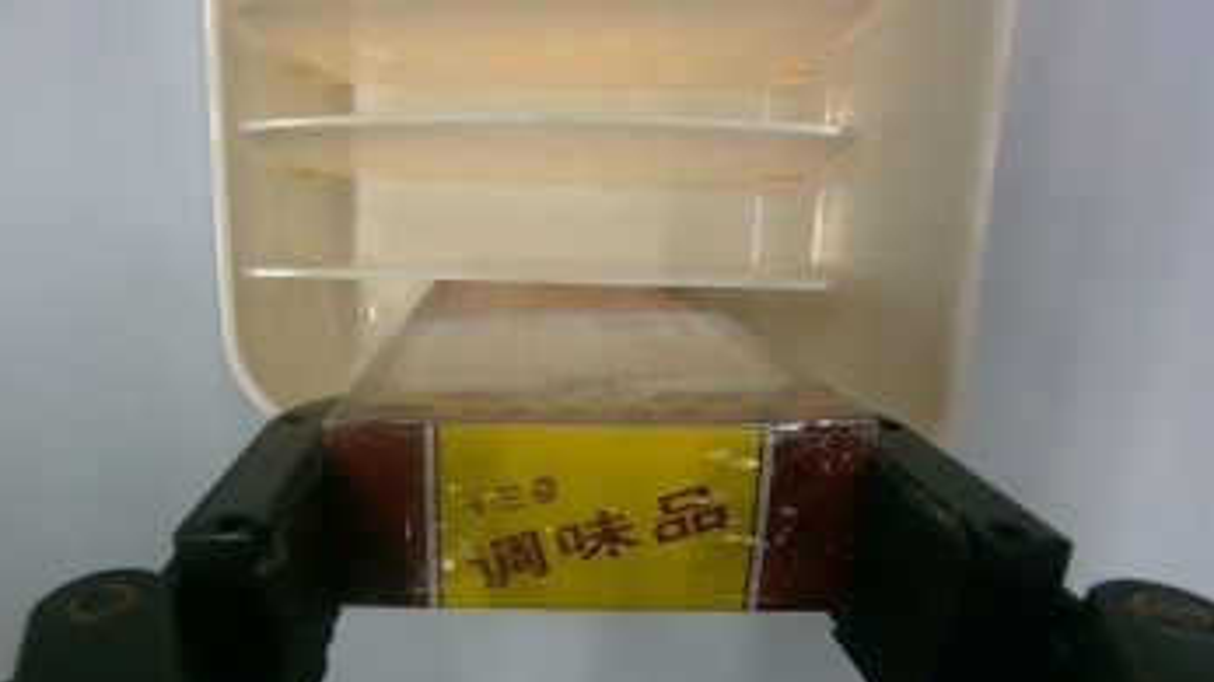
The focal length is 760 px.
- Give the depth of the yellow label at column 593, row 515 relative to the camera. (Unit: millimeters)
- 83 mm
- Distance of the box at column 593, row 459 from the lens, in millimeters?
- 81 mm
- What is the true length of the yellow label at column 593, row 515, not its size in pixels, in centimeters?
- 3.4 cm
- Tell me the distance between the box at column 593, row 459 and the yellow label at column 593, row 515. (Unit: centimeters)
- 0.6 cm
